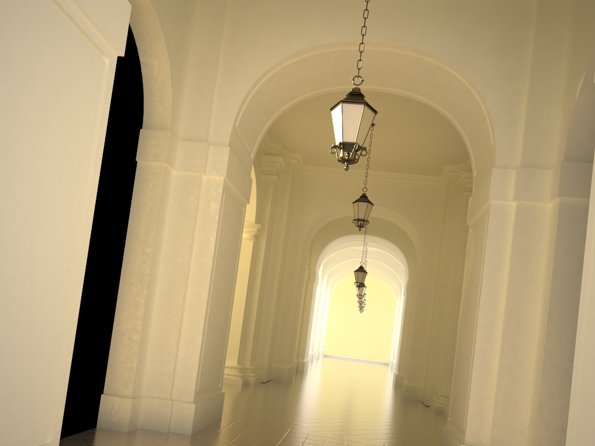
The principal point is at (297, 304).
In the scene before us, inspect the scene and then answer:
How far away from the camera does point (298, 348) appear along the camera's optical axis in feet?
65.2

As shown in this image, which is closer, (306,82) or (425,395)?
(306,82)

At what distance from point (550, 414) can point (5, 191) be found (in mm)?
5881

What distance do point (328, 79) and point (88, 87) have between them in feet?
16.8

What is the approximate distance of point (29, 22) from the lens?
3039 mm

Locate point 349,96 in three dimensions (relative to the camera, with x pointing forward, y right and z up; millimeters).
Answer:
(5232, 535, 2134)

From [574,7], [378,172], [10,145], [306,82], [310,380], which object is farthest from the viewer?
[310,380]

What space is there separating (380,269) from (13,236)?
3027cm

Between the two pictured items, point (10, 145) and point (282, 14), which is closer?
point (10, 145)

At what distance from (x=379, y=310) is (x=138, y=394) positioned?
35786mm

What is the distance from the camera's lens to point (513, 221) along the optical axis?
6551mm

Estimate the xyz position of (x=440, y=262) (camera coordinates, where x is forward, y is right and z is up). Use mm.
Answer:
(14376, 4030, 1185)

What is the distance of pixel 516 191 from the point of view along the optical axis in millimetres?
6444

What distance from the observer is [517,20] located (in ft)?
22.1

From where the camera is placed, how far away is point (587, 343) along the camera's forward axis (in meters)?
3.26

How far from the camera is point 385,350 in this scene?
1622 inches

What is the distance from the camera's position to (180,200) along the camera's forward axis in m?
7.05

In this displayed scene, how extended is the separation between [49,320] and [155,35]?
174 inches

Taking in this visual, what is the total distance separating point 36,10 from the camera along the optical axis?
3080mm

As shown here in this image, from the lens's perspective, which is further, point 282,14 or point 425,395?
point 425,395

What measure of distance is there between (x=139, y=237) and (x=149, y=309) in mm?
977

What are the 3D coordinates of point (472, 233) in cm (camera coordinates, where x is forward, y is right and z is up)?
(765, 262, 106)

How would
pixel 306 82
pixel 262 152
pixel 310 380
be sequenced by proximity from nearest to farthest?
1. pixel 306 82
2. pixel 262 152
3. pixel 310 380
